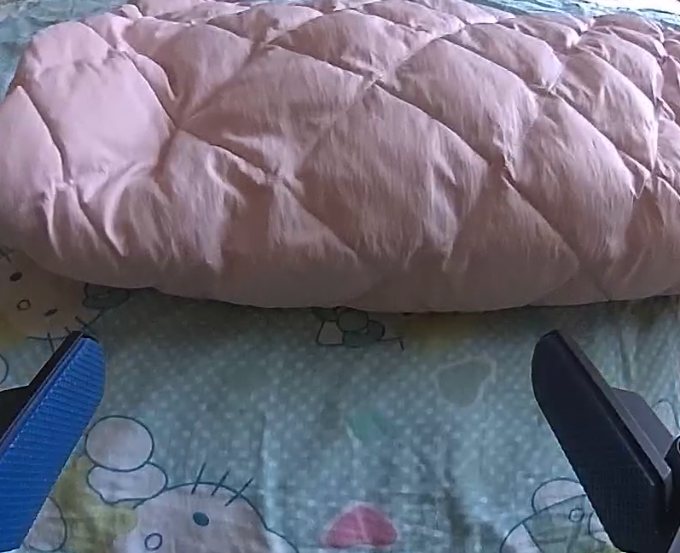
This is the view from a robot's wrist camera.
Operator: Estimate, in the real 3D scene, the distance from point (315, 281) to point (6, 26). Give it in mm. No need to be exact. Answer in a sentence.
Robot: Measured in 3D, the distance from point (315, 281) to point (6, 26) is 624 mm.
Operator: Need depth of the light blue cartoon-print sheet at pixel (282, 462) from the camera. Give it in mm. No need to be exact. Answer in a sentence.
Robot: The photo places the light blue cartoon-print sheet at pixel (282, 462) at a depth of 228 mm.
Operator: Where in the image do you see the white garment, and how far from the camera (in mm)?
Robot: I don't see a white garment.
